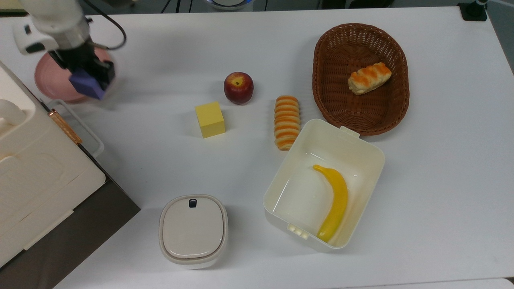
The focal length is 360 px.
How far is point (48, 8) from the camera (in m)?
0.582
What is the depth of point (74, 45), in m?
0.673
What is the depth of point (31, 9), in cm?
58.1
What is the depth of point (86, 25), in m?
0.679
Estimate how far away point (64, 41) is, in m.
0.655
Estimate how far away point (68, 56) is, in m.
0.703
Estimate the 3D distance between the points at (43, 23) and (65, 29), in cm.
3.3
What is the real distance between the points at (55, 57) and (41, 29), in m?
0.159
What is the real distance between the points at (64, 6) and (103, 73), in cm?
18.7
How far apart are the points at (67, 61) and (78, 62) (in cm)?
2.1
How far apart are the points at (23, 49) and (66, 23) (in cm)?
9.7
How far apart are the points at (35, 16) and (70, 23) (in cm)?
5.3
